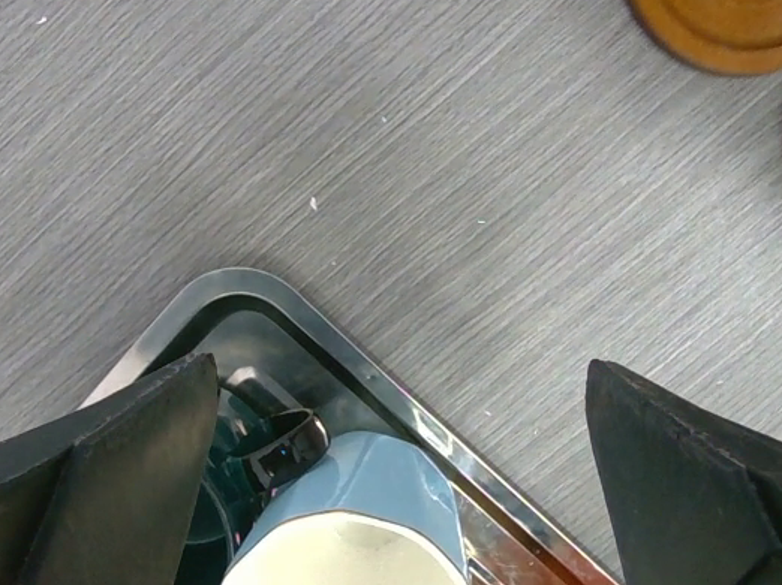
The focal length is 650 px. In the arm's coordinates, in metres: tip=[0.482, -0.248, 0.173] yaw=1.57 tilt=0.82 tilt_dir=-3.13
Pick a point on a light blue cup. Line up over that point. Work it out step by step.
Light blue cup: pixel (346, 579)
Spot straight below the gripper: (411, 315)
Gap right in the picture ≈ -0.021 m
Gap up in the picture ≈ -0.082 m
Picture right, in the arm's axes = (cos(yaw), sin(yaw)) = (cos(1.57), sin(1.57)) = (0.001, 1.000)
Picture up, in the arm's axes = (-sin(yaw), cos(yaw)) = (-1.000, 0.001)
Move = gap right * picture right + gap up * picture up = -0.021 * (0.001, 1.000) + (-0.082) * (-1.000, 0.001) = (0.082, -0.021) m
Target = tip + move = (0.482, -0.248) + (0.082, -0.021) = (0.564, -0.269) m
Length of the move = sqrt(0.082^2 + (-0.021)^2) = 0.085 m
Already lined up (within 0.02 m)? 0.085 >= 0.02, so no
